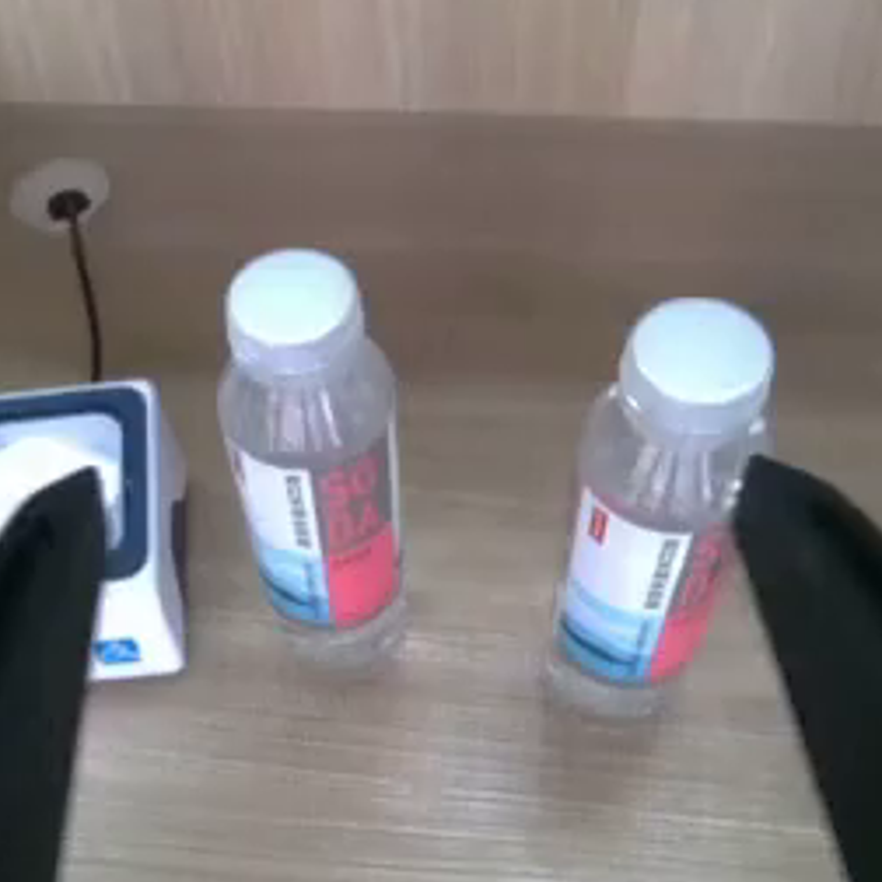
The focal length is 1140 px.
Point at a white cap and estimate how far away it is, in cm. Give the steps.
Position in the image: (271, 337)
Edges: (230, 317), (358, 301)
Apparent size = sqrt((358 - 230)^2 + (317 - 301)^2) = 129 px
Real size: about 3.8 cm
Distance = focal length * real size / apparent size = 1140 * 3.8 / 129 = 33.6 cm
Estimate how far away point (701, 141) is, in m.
0.66
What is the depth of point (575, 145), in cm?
65.8
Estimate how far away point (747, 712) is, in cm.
47.7
